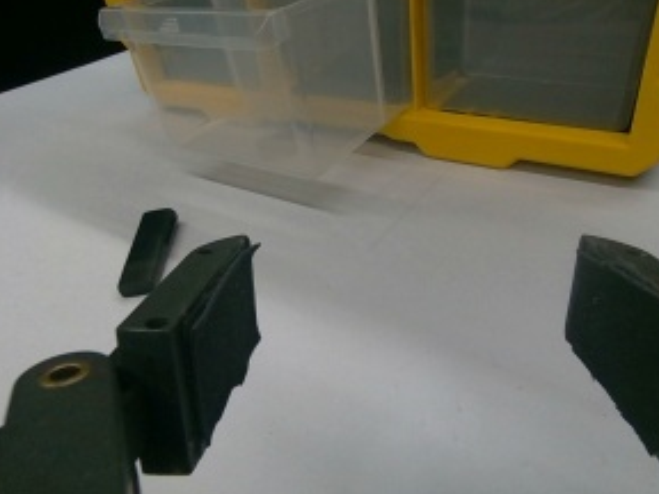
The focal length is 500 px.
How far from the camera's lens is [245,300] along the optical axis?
0.097 m

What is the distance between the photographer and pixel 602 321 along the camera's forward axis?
0.286 feet

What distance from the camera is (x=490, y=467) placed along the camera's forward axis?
140 millimetres

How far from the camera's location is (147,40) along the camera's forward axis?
0.243 metres

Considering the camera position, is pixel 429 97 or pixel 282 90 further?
pixel 429 97

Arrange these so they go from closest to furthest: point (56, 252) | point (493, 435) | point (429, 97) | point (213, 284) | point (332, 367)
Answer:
point (213, 284) → point (493, 435) → point (332, 367) → point (56, 252) → point (429, 97)

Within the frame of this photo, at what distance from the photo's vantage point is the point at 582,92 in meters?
0.242

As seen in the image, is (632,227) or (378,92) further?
(378,92)

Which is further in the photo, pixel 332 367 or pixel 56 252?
pixel 56 252

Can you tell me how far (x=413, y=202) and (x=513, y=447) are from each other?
0.485ft

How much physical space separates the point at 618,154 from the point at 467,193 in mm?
76

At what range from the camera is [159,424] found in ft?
0.239

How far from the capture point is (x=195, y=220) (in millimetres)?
280

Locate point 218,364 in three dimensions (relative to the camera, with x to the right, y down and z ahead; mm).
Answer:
(-18, 19, 83)

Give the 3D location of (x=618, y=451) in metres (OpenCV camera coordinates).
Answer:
(0.085, 0.060, 0.137)

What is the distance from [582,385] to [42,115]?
0.491 m

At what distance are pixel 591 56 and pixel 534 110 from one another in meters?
0.040

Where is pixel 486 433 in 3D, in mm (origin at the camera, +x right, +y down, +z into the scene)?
(49, 58, 149)

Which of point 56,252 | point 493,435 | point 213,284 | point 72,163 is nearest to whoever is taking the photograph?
point 213,284

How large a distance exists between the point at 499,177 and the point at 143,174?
0.227 meters

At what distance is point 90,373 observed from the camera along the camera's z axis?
0.068m

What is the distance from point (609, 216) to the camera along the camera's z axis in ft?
0.755

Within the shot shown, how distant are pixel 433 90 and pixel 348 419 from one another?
207 mm
